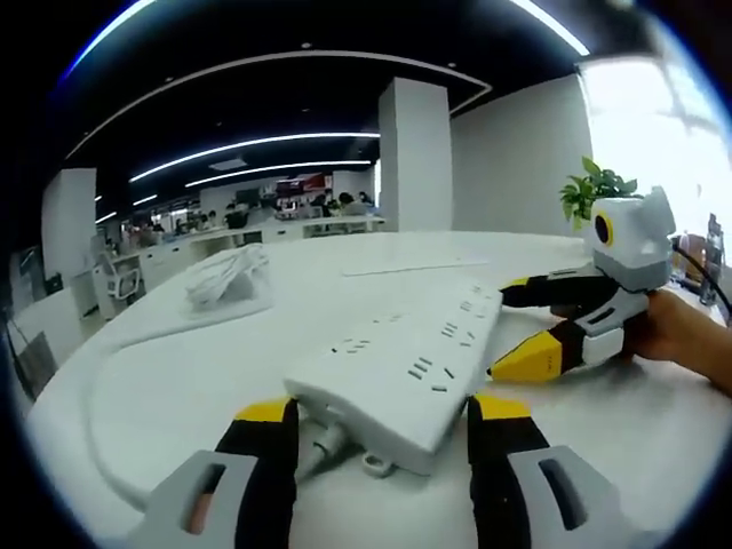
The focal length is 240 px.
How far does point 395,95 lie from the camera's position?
2.214 metres

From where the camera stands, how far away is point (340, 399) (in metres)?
0.085

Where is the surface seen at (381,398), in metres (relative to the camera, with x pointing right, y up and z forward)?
(0.002, -0.043, 0.086)

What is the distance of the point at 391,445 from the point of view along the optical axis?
0.248ft

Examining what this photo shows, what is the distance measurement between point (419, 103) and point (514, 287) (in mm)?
3059

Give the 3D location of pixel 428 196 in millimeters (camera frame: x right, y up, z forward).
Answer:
(611, 1078, 2699)

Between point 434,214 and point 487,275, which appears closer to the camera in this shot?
point 487,275

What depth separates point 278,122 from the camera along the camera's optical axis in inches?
133.56

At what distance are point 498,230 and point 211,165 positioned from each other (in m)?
5.555

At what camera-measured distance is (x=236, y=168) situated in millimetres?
4119

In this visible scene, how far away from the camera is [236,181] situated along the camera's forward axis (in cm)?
424.9

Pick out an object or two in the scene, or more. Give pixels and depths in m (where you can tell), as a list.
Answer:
- white pillar (414, 154): 2.501 m
- potted plant (595, 189)
- white power strip (395, 366): 0.104 m
- round white desk (172, 389)

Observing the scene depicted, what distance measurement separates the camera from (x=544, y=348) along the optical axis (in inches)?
4.39

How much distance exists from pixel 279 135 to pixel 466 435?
490.4 cm

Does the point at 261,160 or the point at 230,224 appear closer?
the point at 230,224

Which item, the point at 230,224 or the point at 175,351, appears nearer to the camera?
the point at 175,351

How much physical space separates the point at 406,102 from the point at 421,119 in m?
0.285

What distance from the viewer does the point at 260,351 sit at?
17.4 centimetres
